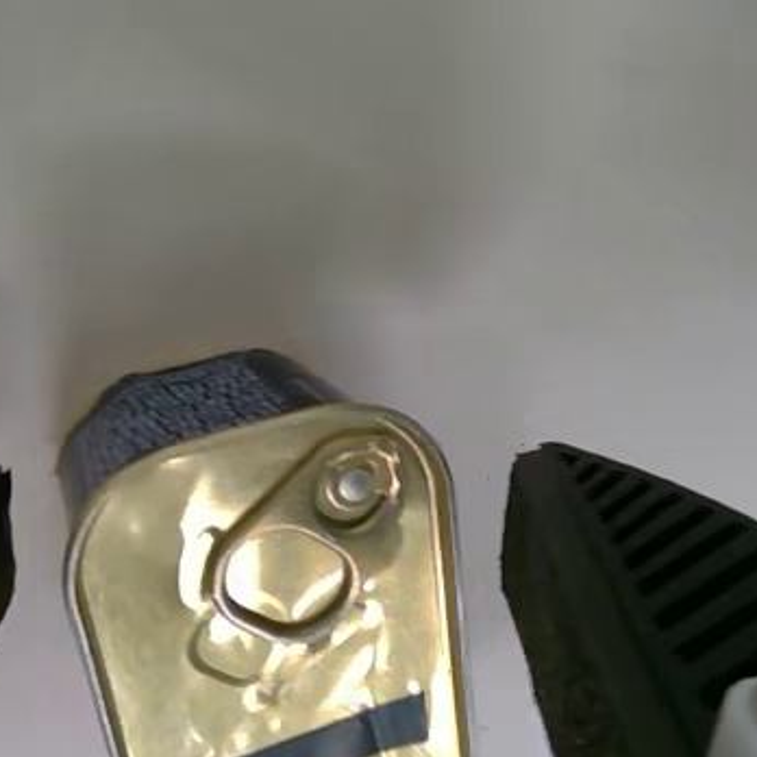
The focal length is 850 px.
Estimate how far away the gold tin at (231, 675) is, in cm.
11.9
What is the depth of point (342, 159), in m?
0.149
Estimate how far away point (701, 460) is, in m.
0.198
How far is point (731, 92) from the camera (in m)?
0.169
